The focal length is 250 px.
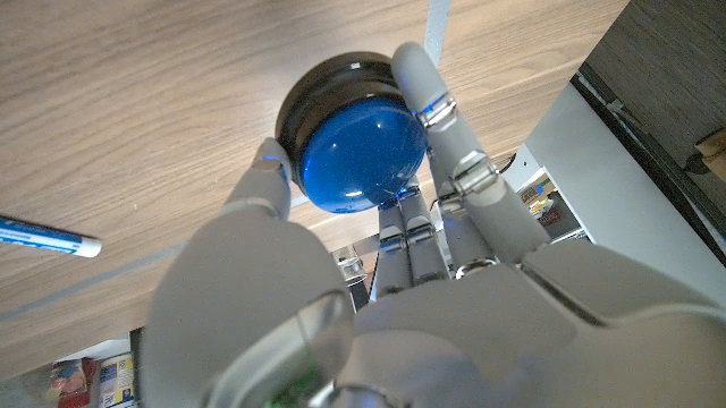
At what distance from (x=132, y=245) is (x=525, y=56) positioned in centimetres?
50.7

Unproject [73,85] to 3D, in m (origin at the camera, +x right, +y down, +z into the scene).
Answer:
(-0.182, -0.075, 0.158)

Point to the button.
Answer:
(362, 153)

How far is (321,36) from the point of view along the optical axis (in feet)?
0.604

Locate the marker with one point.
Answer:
(47, 236)

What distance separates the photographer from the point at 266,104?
21.5 centimetres

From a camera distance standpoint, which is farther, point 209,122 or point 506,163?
point 506,163

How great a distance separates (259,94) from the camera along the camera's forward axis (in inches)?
8.08

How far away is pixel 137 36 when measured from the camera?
5.85 inches

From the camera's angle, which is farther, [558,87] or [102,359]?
[102,359]

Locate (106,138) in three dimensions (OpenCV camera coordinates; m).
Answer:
(-0.198, -0.055, 0.192)

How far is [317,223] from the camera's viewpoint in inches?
17.77

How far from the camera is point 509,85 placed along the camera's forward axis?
30.7 cm

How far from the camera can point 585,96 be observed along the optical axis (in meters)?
1.526

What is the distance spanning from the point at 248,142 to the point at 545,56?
1.096 feet

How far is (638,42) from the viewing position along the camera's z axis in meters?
1.205

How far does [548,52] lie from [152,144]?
406 millimetres

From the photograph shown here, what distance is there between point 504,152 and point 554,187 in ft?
4.249

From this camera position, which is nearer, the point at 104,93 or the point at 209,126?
the point at 104,93
